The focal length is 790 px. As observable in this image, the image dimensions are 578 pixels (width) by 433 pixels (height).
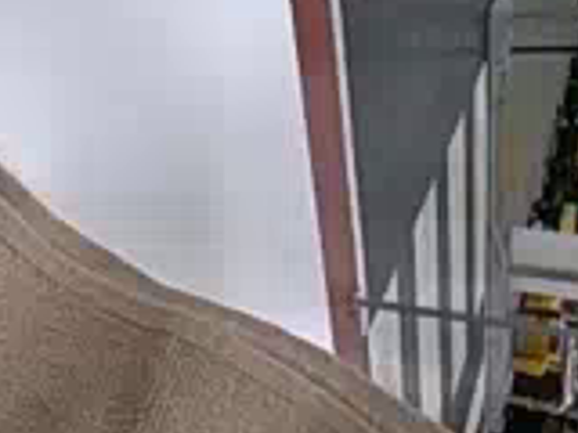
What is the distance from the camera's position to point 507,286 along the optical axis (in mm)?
7625

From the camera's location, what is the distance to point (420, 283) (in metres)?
4.541

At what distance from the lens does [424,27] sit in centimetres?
408.9

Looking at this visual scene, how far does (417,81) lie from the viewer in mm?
4041

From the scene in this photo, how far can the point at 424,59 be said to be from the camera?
415.1cm

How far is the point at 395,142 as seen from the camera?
377.0 cm

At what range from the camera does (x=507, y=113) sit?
6.729 meters
